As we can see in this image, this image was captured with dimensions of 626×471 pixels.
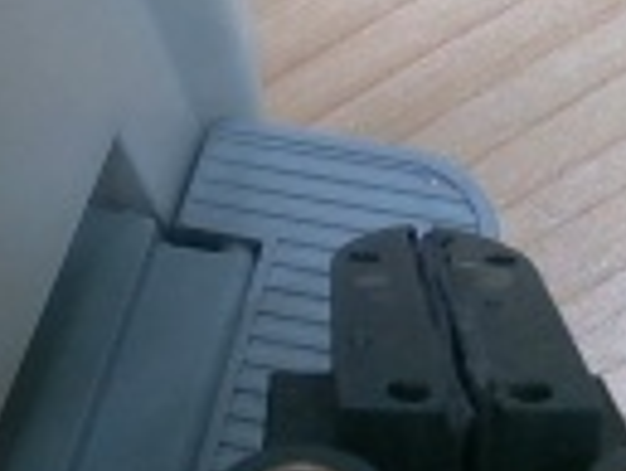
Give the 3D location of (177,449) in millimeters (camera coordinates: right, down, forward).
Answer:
(-15, 24, 116)

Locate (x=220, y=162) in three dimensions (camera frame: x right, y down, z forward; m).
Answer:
(-0.012, -0.009, 0.134)

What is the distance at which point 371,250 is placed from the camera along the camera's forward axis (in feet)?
0.313

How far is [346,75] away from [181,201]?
0.122 ft

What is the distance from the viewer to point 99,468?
0.115m

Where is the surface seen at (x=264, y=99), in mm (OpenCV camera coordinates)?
(-7, -20, 156)

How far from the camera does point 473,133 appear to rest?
0.146 m

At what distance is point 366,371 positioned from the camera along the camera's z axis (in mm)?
76

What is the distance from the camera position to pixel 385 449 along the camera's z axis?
0.236ft

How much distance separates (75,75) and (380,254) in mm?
34

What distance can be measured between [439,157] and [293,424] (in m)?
0.061

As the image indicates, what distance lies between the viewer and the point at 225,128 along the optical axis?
136mm

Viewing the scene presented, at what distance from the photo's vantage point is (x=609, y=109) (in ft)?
0.472

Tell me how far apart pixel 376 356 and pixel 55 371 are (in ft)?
0.175

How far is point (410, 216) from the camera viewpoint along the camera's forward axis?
12.7 centimetres

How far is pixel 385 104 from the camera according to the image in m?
0.151
